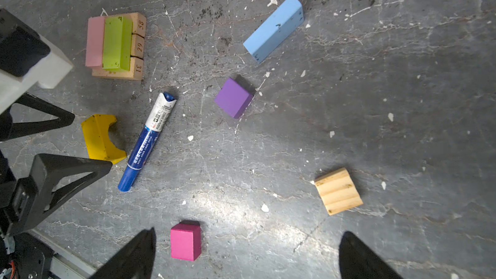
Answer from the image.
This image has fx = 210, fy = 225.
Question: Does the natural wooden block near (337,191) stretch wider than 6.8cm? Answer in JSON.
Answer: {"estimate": false}

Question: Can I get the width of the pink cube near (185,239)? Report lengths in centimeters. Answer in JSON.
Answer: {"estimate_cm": 3.4}

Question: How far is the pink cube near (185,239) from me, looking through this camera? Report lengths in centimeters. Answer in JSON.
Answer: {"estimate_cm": 22.6}

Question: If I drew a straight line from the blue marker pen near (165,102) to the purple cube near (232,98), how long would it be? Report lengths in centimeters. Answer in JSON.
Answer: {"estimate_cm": 8.2}

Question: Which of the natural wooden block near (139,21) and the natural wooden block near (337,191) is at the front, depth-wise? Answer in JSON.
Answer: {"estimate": "natural wooden block near (337,191)"}

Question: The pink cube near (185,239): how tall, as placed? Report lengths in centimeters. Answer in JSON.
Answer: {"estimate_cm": 1.5}

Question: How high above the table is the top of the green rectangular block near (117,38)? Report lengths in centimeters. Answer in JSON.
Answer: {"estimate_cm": 3.0}

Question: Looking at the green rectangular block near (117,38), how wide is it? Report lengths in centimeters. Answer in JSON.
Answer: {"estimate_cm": 3.3}

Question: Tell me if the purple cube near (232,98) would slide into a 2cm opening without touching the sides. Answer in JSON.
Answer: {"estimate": false}

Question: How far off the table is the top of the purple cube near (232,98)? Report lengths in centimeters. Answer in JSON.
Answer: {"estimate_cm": 1.5}

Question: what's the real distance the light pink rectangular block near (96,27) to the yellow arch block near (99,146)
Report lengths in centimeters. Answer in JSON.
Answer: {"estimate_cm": 14.2}

